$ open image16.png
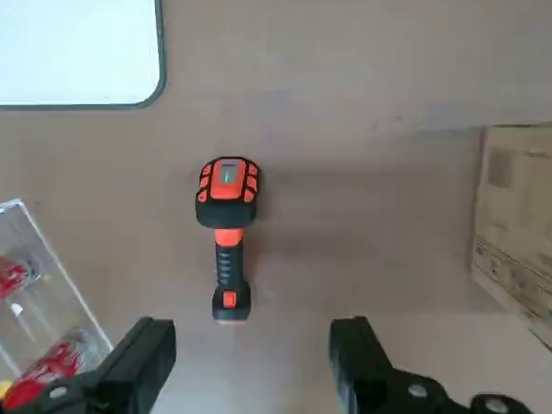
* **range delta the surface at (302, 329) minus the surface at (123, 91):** 68 mm.
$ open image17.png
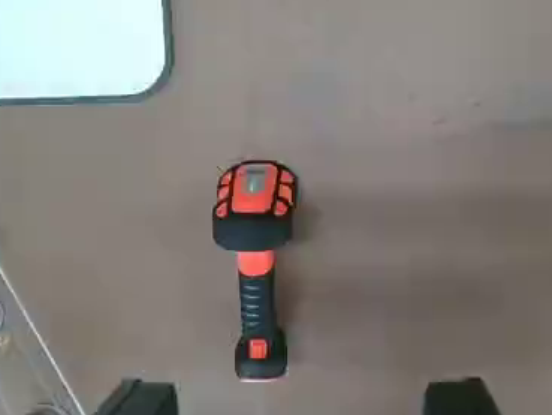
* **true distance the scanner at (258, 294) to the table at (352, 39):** 249 mm.
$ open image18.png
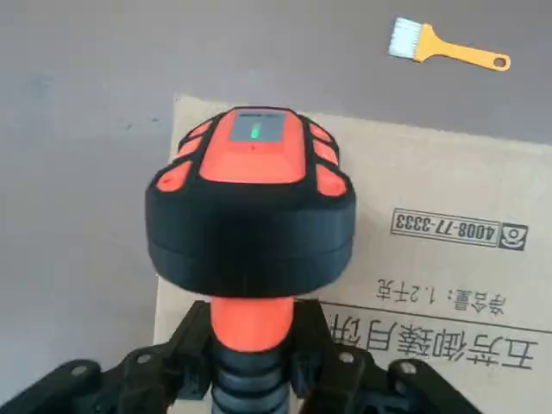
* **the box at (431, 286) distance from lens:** 179 mm.
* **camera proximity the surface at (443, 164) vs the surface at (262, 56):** The surface at (443, 164).
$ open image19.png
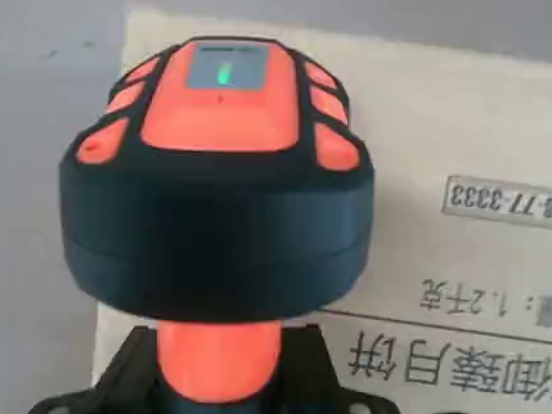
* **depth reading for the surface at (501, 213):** 186 mm.
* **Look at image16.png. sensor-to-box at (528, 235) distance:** 352 mm.
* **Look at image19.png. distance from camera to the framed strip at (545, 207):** 186 mm.
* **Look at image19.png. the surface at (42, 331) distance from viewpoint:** 445 mm.
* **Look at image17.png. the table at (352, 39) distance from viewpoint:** 536 mm.
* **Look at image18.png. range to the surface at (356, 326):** 182 mm.
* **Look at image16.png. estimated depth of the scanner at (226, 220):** 392 mm.
